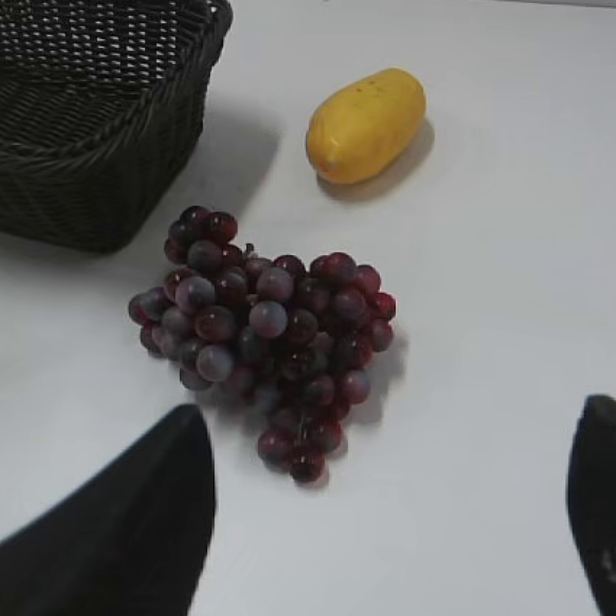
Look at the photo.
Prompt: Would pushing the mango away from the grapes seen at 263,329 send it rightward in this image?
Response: Yes.

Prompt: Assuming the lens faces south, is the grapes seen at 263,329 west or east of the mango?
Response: East.

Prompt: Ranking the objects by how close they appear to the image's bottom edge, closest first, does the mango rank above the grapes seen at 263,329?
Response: No.

